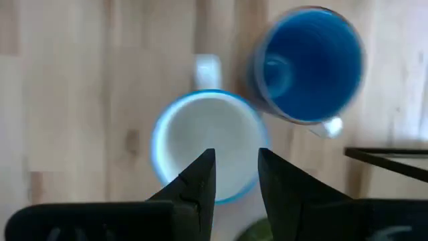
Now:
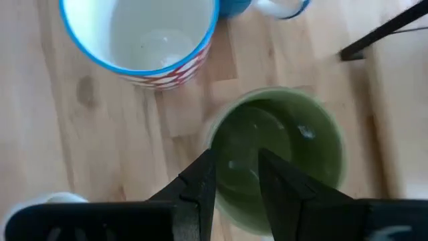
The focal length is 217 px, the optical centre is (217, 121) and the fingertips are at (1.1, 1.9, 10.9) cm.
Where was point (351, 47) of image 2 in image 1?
[355, 153]
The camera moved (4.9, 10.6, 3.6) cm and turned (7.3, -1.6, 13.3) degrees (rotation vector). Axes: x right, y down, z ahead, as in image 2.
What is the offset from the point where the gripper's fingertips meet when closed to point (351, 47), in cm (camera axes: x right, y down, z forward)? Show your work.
Match in image 1: (355, 153)
Lens distortion: small
Without the rotation = (355, 153) rotated by (-7.3, 1.6, -13.3) degrees = (373, 148)
Shift in y = 148 − 47 = 101 px
Pixels from centre = 148 − 121 = 27 px
Depth = (focal length × move down − pixels from centre × move ahead) ÷ shift = (217 × 10.6 − 27 × 3.6) ÷ 101 = (2300.2 − 97.2) ÷ 101 = 2203 ÷ 101 = 21.8 cm
Right of the camera ≈ 13.6 cm
Down from the camera ≈ -7.5 cm
From the fingertips = (right, down, depth) − fingertips = (13.6, -7.5, 21.8) − (1.1, 1.9, 10.9) = (12.5, -9.4, 10.9) cm
Would closing now pinch that exact spot? no
